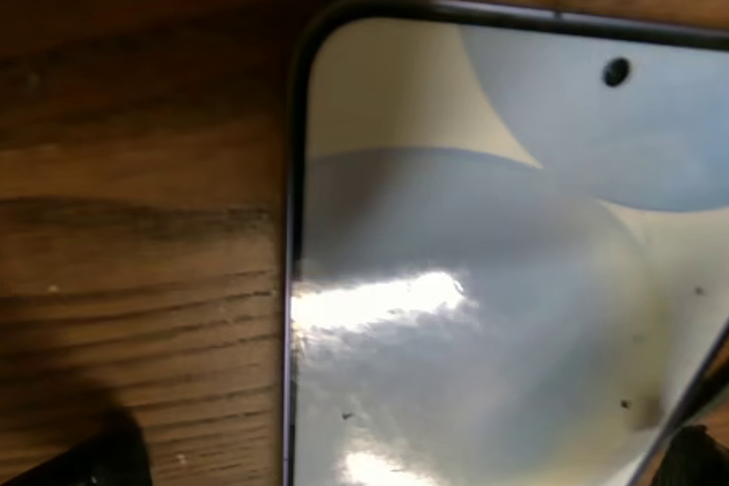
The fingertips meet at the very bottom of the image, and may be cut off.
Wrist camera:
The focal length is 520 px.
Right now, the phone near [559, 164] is 6 cm from the gripper tips.
